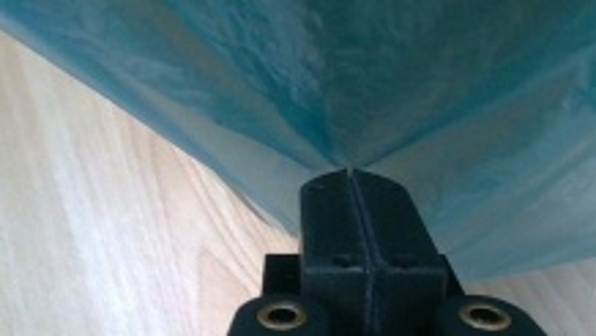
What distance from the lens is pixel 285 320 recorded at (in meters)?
0.07

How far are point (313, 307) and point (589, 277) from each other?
0.17 m

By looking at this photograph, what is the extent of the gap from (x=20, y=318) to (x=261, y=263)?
0.10 meters

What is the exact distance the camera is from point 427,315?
0.259ft

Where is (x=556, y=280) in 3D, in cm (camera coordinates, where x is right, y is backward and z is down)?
(9.1, -20.8, 4.0)

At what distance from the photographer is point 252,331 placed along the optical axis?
0.226 ft

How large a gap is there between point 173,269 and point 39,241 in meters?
0.06

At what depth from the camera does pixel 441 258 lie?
0.271 feet

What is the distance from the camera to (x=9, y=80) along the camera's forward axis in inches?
10.98

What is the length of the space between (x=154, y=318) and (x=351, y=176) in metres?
0.13

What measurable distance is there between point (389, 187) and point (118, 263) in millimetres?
154

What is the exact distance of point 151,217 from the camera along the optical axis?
0.24 m

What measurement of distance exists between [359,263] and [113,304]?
17.1 cm

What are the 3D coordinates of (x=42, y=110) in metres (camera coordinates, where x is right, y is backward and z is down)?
(-0.116, -0.269, -0.026)

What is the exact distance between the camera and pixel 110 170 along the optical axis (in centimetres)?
25.1

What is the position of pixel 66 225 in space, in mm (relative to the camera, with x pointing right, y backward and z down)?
(-96, -243, 24)

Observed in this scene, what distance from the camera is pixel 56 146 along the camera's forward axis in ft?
0.85

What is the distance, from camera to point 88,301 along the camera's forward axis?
8.97 inches
